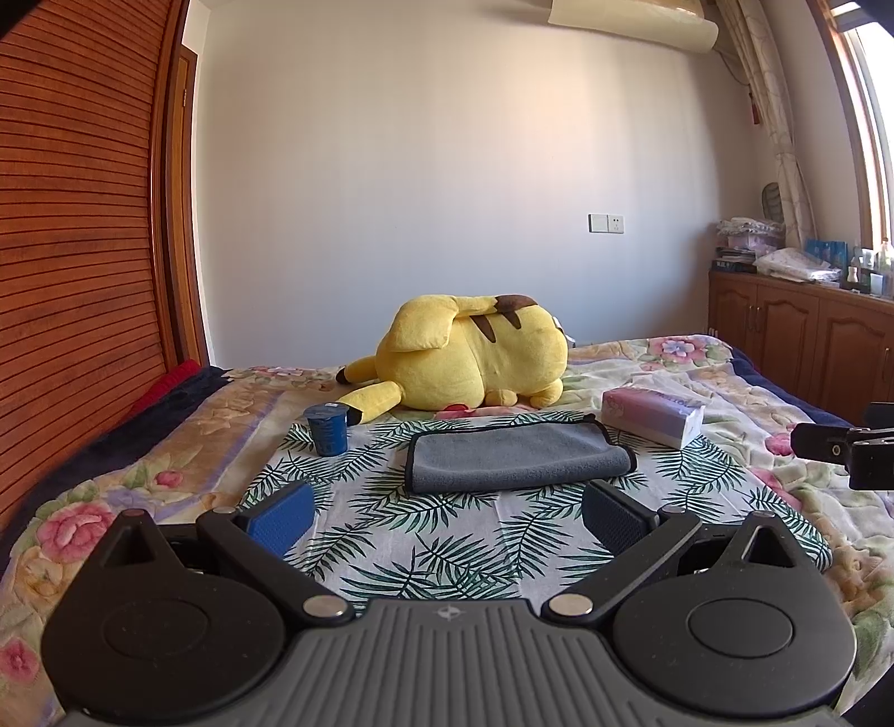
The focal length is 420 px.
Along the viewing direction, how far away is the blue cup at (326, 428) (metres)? about 0.581 m
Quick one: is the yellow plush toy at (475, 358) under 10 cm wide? nope
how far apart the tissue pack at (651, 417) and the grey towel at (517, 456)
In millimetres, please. about 221 mm
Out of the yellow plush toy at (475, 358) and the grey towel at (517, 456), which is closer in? the grey towel
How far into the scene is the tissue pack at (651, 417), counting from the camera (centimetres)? about 57.9 cm
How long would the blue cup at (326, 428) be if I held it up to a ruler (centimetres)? about 7.9 cm
